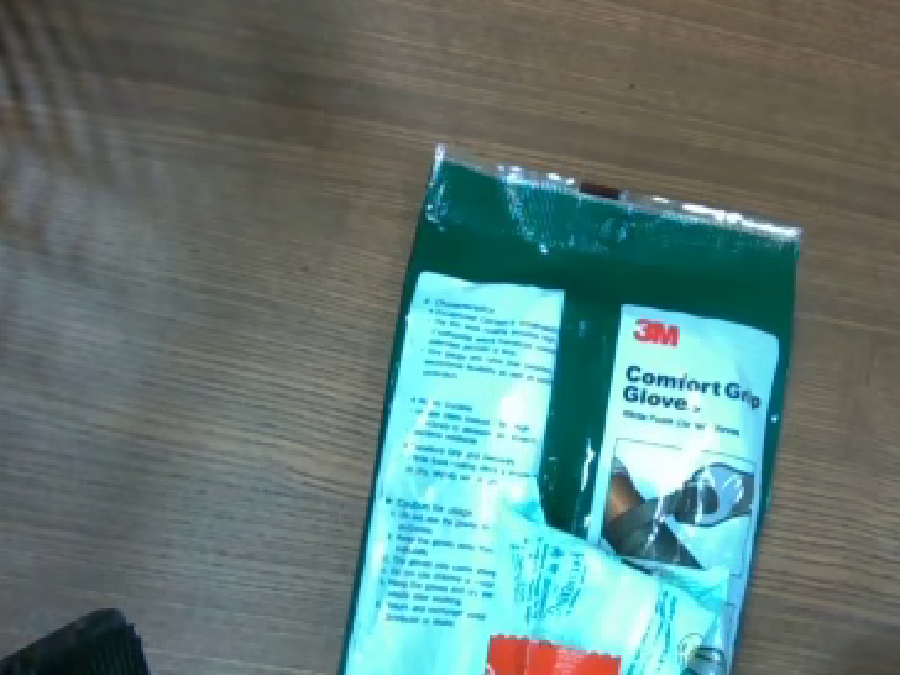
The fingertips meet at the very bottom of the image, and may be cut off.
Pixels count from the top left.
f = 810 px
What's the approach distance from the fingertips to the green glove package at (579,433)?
16.0 cm more.

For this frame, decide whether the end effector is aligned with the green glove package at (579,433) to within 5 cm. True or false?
False

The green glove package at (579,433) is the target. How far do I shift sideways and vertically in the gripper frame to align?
You'd move 0.5 cm to the right and 6.4 cm down.

